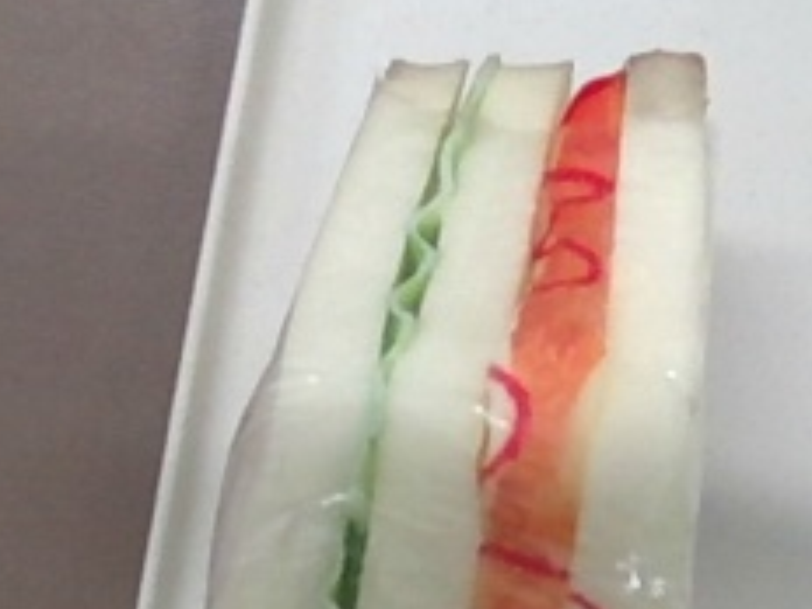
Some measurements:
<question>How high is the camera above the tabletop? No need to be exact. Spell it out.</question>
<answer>Three hundred millimetres.</answer>
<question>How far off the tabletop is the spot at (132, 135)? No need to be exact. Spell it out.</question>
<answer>Zero millimetres.</answer>
